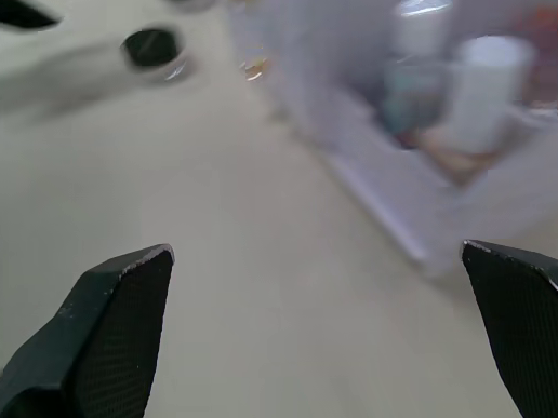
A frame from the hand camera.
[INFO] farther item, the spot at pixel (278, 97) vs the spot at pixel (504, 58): the spot at pixel (278, 97)
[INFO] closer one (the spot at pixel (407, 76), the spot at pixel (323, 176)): the spot at pixel (407, 76)
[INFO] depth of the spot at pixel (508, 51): 16 centimeters
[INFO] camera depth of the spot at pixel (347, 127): 25 centimeters
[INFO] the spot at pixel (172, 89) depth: 37 centimeters
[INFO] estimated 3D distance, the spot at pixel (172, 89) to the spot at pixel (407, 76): 22 centimeters
